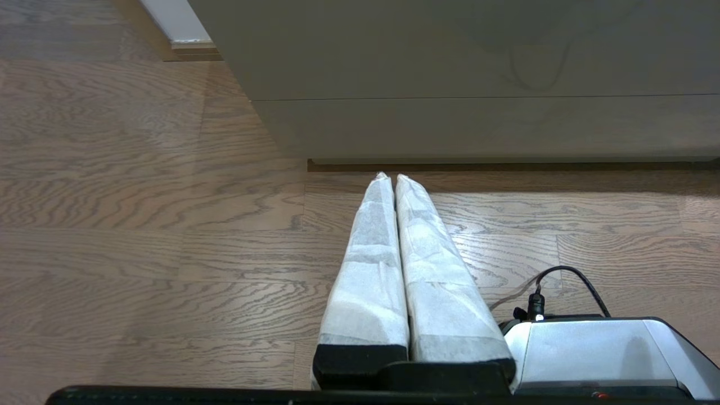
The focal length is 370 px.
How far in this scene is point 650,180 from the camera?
2.961 ft

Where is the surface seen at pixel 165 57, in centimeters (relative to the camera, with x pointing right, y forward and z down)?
(-57.4, 106.4, -44.4)

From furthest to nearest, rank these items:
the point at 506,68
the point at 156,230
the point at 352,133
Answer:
the point at 156,230, the point at 352,133, the point at 506,68

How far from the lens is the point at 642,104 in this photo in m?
0.612

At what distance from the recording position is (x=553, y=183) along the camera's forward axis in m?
0.912

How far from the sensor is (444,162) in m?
0.891

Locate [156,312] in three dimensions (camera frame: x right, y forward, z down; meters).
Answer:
(-0.490, 0.872, 0.248)

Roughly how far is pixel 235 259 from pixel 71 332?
0.431 m

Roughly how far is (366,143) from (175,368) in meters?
0.672

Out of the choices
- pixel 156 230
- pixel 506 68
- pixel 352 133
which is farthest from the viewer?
pixel 156 230

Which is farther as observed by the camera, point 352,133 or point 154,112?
point 154,112

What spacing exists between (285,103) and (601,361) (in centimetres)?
65.7

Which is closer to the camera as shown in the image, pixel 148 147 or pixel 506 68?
pixel 506 68

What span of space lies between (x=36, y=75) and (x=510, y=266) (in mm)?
1437

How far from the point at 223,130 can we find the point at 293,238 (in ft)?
1.203

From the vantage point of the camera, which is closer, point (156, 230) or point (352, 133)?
point (352, 133)

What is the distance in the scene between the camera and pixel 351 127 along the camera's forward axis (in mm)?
701

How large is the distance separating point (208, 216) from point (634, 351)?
0.914m

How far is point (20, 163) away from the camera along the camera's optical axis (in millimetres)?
1003

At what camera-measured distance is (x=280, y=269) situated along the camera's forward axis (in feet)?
2.887

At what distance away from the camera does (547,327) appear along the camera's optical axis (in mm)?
590

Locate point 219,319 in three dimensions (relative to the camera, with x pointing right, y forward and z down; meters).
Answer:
(-0.334, 0.859, 0.260)

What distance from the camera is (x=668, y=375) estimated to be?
0.562 meters
